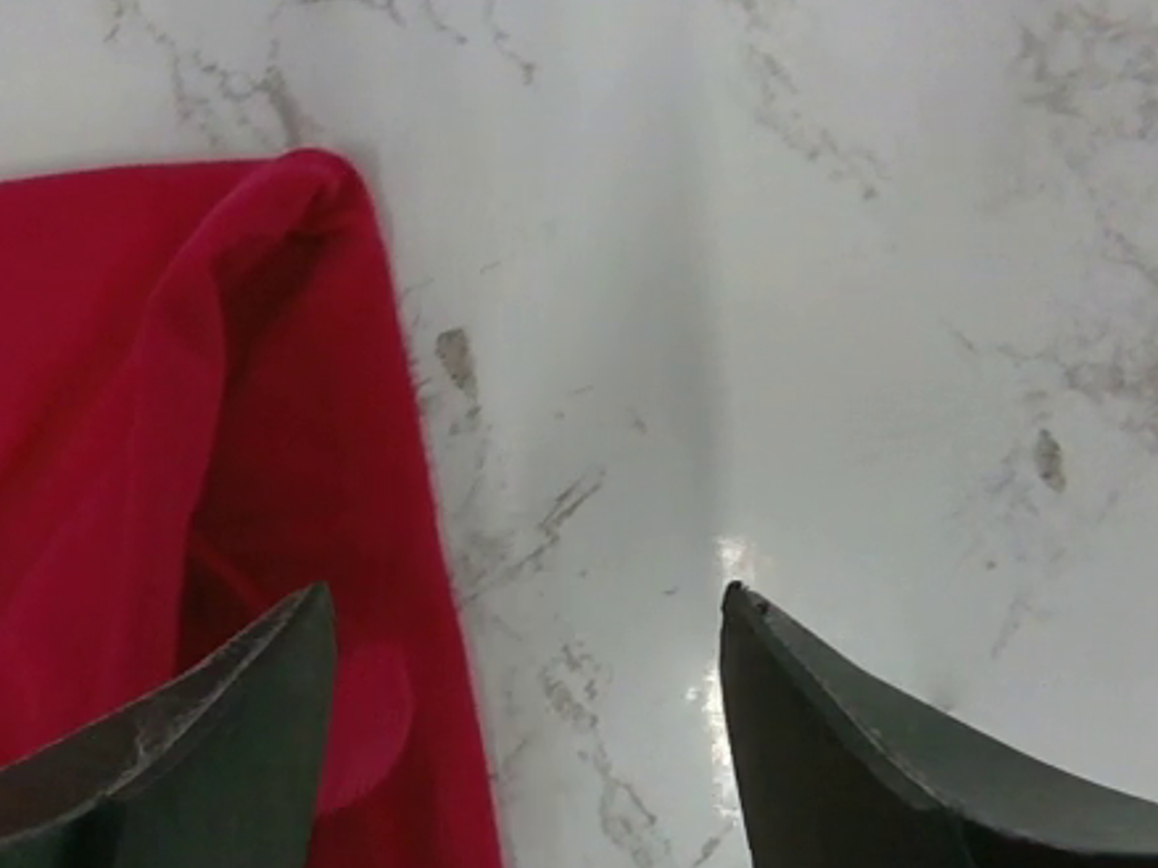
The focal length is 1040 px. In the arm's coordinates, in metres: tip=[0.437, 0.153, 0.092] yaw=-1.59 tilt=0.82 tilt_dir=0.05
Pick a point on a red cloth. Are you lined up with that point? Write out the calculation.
Red cloth: pixel (35, 428)
Spot straight below the gripper: (553, 551)
Gap right in the image ≈ -0.102 m
Gap up in the image ≈ 0.027 m
Image right, in the arm's axes = (cos(yaw), sin(yaw)) = (cos(-1.59), sin(-1.59)) = (-0.019, -1.000)
Image up, in the arm's axes = (-sin(yaw), cos(yaw)) = (1.000, -0.019)
Move = gap right * image right + gap up * image up = -0.102 * (-0.019, -1.000) + 0.027 * (1.000, -0.019) = (0.029, 0.101) m
New position = tip + move = (0.437, 0.153) + (0.029, 0.101) = (0.466, 0.254) m
Distance to move = sqrt(0.029^2 + 0.101^2) = 0.105 m
Lined up (within 0.02 m)? 0.105 >= 0.02, so no
